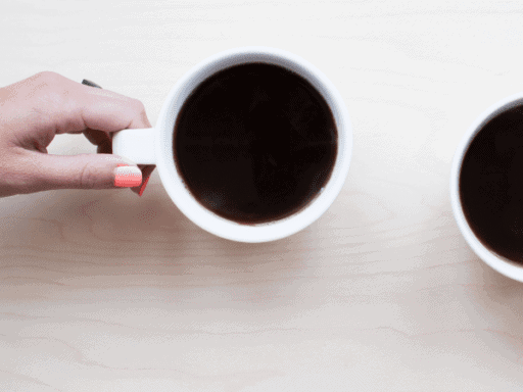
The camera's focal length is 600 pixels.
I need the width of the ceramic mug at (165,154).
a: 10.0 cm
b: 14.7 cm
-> a
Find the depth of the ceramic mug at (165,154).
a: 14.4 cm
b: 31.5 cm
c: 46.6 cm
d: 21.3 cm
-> b
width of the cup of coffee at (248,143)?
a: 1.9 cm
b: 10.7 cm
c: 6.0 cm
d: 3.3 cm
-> b
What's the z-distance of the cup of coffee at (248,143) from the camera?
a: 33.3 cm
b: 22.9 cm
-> a
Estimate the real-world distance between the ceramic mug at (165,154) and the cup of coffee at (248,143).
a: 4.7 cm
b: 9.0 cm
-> a
